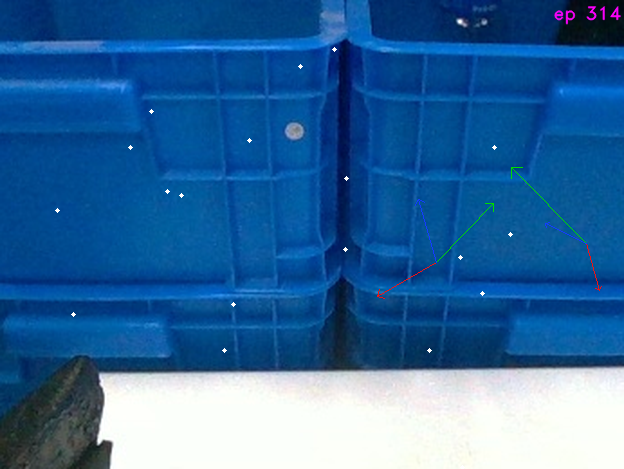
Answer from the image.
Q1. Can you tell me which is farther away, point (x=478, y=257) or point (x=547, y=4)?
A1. Point (x=547, y=4).

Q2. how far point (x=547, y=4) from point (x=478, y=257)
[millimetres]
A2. 417 mm.

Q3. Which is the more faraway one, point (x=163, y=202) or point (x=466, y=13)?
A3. Point (x=466, y=13).

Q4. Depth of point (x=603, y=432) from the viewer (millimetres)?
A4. 414 mm.

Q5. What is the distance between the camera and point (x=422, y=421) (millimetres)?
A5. 426 mm.

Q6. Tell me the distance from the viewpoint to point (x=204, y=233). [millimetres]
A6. 426 mm.

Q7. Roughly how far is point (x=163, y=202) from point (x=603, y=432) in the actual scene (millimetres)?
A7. 284 mm.

